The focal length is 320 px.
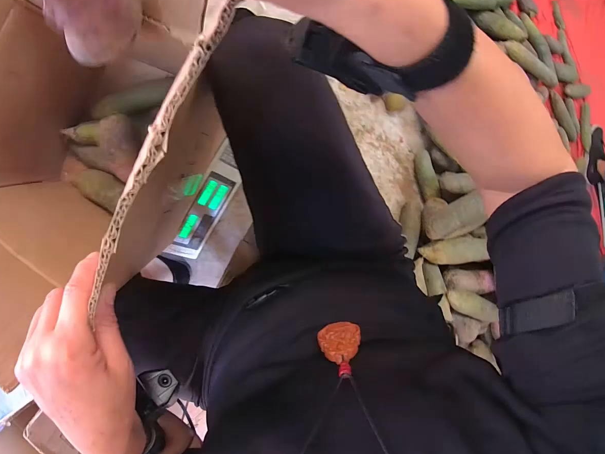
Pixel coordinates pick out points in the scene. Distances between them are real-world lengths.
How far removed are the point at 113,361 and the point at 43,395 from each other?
0.174 ft

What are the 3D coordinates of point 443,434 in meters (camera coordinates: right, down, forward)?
(0.083, 0.113, 0.135)

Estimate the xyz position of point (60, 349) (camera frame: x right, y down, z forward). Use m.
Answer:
(-0.123, 0.064, 0.118)

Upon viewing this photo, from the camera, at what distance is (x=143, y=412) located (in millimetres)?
206

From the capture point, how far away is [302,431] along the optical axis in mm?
173

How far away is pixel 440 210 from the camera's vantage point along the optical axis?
2.212 feet

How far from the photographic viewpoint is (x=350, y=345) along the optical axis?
23.1 centimetres

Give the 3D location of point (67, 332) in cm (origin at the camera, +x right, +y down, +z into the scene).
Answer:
(-12.2, 5.6, 12.5)

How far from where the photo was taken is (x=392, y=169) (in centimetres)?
74.4

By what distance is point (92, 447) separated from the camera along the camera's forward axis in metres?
0.126

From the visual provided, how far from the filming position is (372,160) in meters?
0.728

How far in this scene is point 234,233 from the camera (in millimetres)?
706

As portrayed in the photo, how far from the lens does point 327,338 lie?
0.241 metres
